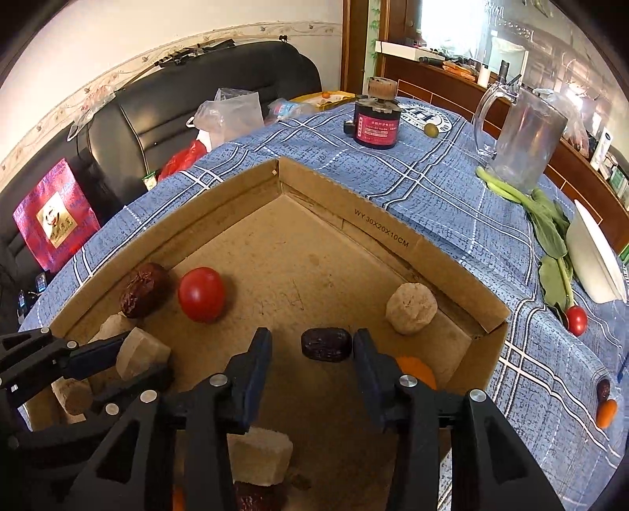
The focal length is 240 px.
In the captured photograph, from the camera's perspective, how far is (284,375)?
123 millimetres

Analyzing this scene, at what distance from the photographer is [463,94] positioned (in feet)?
1.778

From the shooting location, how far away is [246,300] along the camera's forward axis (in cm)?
15.0

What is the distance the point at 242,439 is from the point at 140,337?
0.079 metres

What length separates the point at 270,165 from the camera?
18.0cm

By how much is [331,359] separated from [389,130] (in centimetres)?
26.1

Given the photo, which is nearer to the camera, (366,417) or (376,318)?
(366,417)

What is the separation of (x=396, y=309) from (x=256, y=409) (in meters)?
0.092

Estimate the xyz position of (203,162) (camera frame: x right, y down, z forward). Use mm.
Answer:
(-120, -121, 232)

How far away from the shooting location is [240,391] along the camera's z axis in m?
0.073

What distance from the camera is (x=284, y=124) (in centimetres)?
28.0

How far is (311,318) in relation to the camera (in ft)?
0.467

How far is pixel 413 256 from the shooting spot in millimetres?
139

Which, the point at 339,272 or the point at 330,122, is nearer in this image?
the point at 339,272

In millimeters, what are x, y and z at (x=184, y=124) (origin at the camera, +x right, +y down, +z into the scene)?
(-485, -565, 706)

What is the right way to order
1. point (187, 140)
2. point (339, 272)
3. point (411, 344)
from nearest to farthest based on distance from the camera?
point (411, 344) → point (339, 272) → point (187, 140)

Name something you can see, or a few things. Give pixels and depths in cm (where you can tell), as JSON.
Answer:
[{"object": "orange fruit", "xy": [417, 371]}, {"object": "dark jar", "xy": [376, 122], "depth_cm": 23.4}, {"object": "red tomato", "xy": [201, 294], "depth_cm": 12.4}, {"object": "red date", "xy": [144, 290], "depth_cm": 12.9}, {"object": "clear jug", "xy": [523, 141]}, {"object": "dark date", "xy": [325, 344], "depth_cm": 11.9}]

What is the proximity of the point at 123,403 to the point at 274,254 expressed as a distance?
0.136 metres
